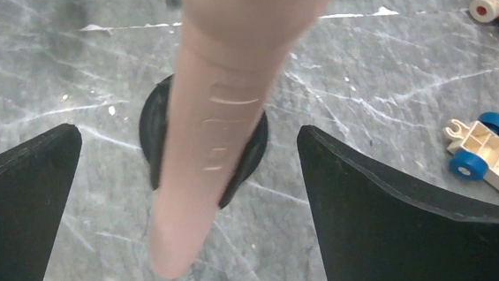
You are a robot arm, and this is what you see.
gripper has to go left to reach the pink mic at pixel (x=234, y=79)?
no
